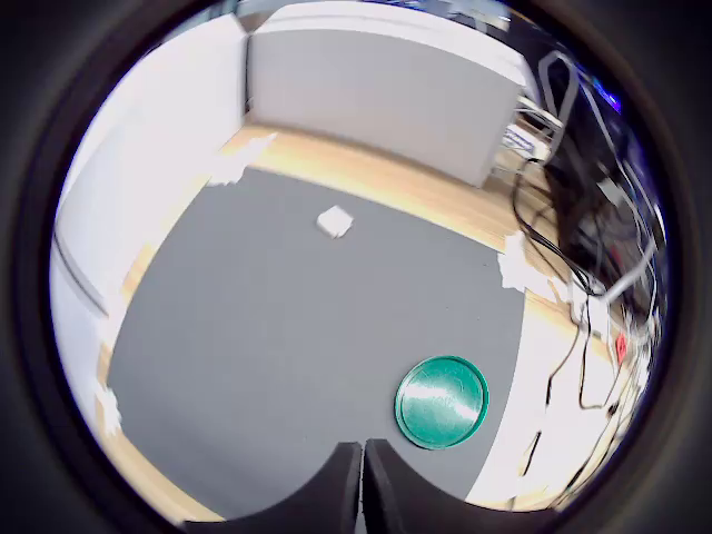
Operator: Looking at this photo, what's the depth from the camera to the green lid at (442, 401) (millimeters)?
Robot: Roughly 237 millimeters from the viewpoint.
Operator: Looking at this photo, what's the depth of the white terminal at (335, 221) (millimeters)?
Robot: Roughly 310 millimeters from the viewpoint.
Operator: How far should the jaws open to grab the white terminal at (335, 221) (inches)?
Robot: Maybe 1.2 inches.
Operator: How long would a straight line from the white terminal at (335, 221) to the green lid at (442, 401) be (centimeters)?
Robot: About 19.7 centimeters apart.
